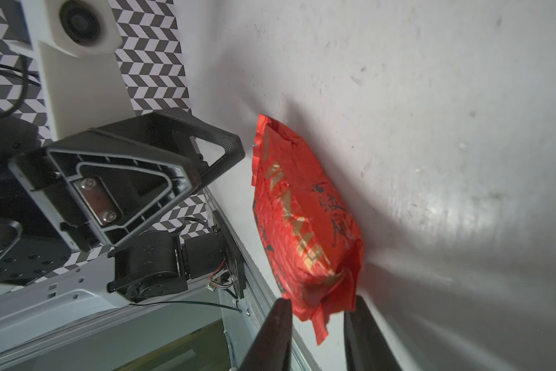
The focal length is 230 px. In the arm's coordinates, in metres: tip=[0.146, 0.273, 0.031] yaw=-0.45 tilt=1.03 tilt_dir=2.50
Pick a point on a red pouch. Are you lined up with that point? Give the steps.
Red pouch: at (307, 227)
Spot straight below the gripper: (301, 303)
Offset right in the picture ≈ 0.003 m
Offset up in the picture ≈ 0.034 m
Picture right, in the arm's axes = (cos(yaw), sin(yaw)) = (cos(-0.45), sin(-0.45)) = (0.900, -0.435)
Picture up, in the arm's axes = (-sin(yaw), cos(yaw)) = (0.435, 0.900)
Move = offset right · picture right + offset up · picture up = 0.003 · (0.900, -0.435) + 0.034 · (0.435, 0.900) = (0.017, 0.029) m
New position = tip + move = (0.146, 0.273) + (0.017, 0.029) = (0.163, 0.302) m
Distance to move = √(0.017² + 0.029²) = 0.034 m
Lined up (within 0.02 m)? 0.034 ≥ 0.02, so no
